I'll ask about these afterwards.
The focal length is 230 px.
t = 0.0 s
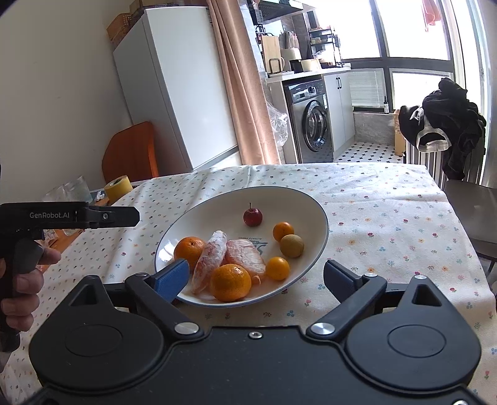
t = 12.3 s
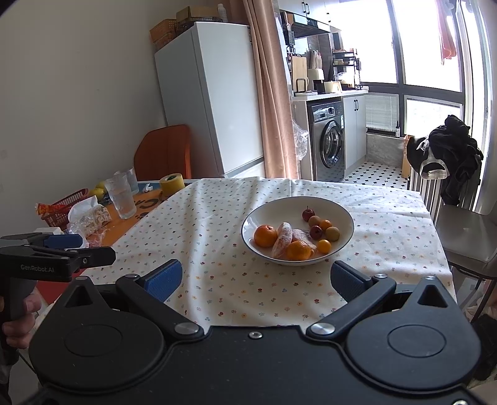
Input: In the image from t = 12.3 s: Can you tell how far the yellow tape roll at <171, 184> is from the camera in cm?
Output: 72.5 centimetres
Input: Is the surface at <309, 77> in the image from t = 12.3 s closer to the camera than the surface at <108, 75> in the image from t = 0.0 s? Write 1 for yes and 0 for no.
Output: 0
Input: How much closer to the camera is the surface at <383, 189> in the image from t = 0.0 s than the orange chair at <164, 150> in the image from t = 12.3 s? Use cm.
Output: 99.6 centimetres
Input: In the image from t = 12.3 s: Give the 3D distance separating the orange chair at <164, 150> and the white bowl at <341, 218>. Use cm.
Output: 120.9 centimetres
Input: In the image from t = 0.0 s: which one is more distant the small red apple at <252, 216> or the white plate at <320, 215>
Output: the small red apple
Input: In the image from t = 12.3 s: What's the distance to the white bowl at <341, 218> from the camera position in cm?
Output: 43.1 centimetres
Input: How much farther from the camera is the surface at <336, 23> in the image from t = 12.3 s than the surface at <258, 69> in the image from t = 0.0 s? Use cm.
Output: 73.1 centimetres
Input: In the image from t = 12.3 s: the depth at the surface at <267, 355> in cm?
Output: 4.7 centimetres
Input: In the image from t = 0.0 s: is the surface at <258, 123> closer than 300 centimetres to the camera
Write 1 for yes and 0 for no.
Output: 1
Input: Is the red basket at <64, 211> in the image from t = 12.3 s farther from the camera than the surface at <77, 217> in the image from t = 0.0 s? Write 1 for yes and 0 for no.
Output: 1
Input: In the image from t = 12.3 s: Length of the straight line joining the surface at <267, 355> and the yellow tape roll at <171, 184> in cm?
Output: 74.0 centimetres
